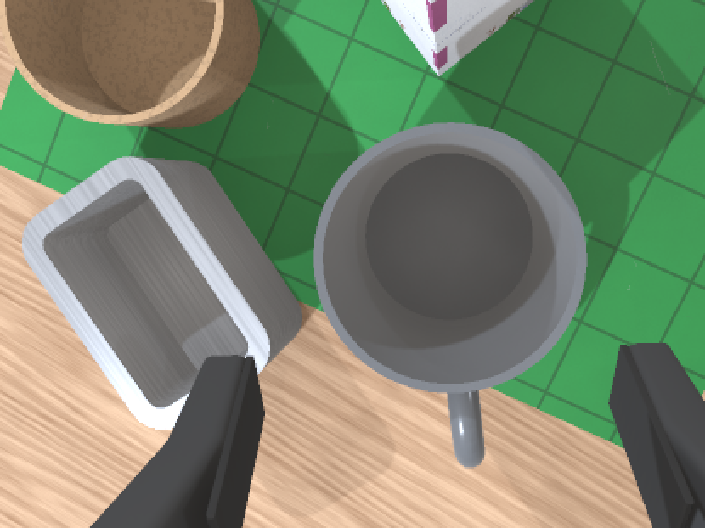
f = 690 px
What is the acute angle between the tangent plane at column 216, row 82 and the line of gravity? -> 3 degrees
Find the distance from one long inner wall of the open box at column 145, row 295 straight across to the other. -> 0.042 m
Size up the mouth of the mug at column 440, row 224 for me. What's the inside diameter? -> 0.072 m
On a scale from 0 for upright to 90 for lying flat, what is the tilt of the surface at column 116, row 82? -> 90 degrees
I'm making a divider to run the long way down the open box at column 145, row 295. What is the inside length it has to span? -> 0.072 m
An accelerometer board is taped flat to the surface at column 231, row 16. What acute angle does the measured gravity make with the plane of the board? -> 2 degrees
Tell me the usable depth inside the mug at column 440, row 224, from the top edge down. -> 0.080 m
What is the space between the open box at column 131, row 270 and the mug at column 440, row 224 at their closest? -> 0.030 m
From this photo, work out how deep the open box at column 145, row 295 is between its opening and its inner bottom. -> 0.045 m
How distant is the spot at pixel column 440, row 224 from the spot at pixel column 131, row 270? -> 0.128 m
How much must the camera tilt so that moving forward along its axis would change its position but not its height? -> 79 degrees
